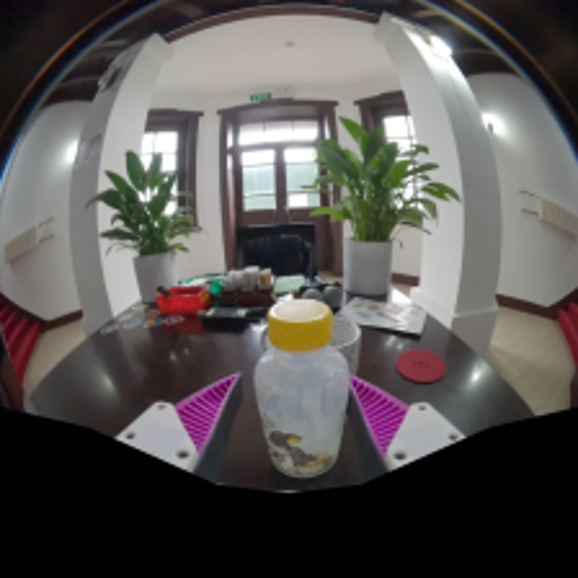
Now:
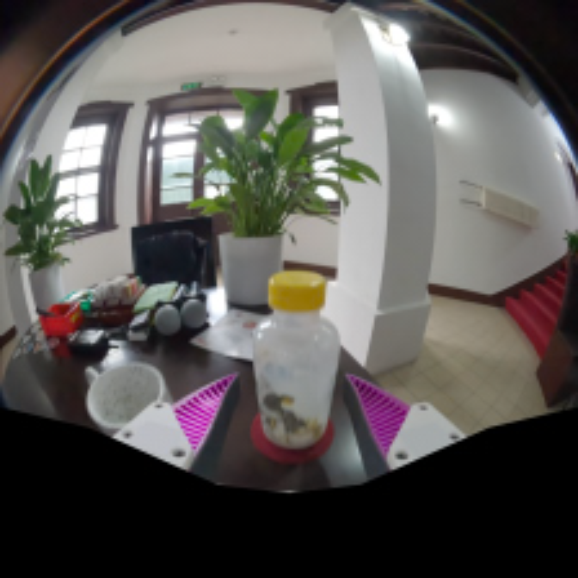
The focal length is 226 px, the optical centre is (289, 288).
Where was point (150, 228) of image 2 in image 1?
[256, 230]
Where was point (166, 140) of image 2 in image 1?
[243, 149]
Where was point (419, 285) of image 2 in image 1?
[489, 292]
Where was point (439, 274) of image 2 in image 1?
[505, 285]
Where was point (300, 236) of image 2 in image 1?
hidden
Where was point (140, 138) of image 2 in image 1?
[217, 146]
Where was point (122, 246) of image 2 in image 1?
[208, 247]
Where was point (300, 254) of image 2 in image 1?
hidden
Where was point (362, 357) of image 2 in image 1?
hidden
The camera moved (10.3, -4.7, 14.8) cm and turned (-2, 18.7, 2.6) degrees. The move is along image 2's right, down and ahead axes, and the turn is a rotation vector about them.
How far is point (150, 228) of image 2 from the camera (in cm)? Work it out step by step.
Match in image 1: (256, 230)
Lens distortion: too large to triangulate
Estimated depth ≈ 91.2 cm
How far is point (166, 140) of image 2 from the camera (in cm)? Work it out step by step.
Match in image 1: (243, 149)
Lens distortion: too large to triangulate
Estimated depth ≈ 258.2 cm
